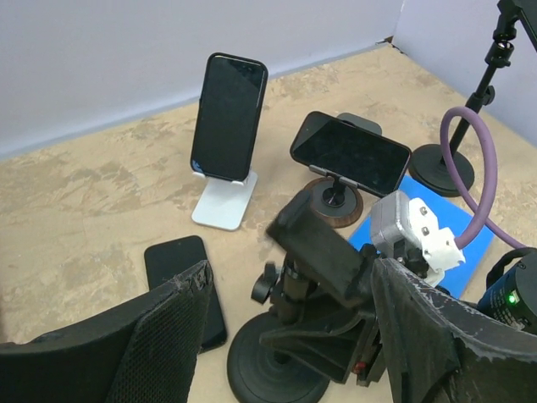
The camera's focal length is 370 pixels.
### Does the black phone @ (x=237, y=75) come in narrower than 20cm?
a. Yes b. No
a. Yes

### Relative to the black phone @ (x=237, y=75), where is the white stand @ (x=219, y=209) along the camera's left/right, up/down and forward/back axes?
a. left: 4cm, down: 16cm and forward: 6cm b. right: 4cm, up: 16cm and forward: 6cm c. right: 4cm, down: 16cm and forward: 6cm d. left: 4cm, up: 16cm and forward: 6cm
a. left: 4cm, down: 16cm and forward: 6cm

